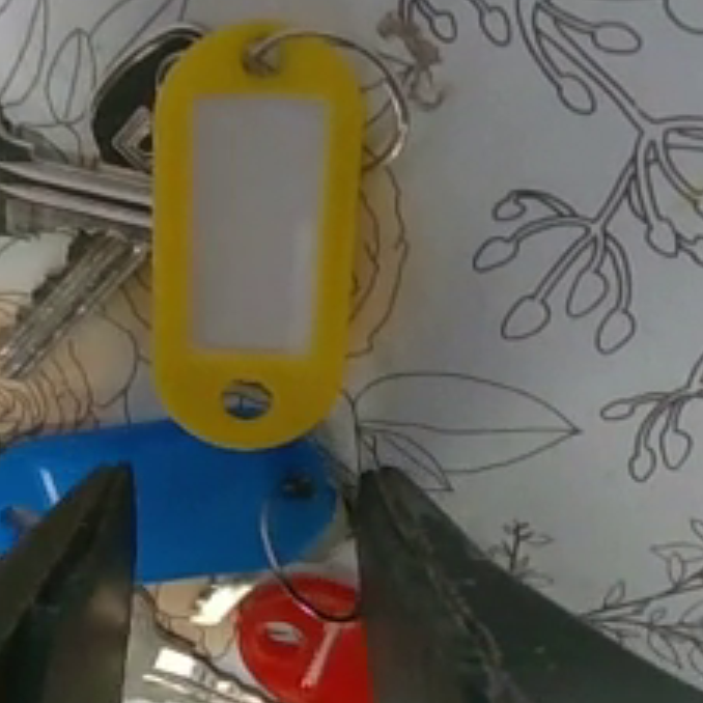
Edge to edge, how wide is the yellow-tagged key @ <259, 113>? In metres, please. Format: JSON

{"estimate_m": 0.021}

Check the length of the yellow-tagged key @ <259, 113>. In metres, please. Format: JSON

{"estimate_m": 0.047}

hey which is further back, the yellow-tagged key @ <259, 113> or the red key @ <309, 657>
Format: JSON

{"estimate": "red key"}

